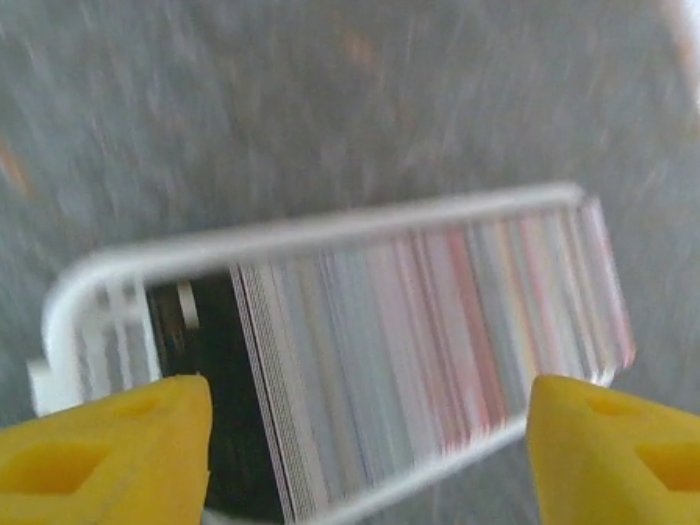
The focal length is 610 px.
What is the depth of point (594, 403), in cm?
8.0
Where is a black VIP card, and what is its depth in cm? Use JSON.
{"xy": [196, 313], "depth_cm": 20.4}
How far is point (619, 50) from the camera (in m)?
0.465
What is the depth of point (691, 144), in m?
0.504
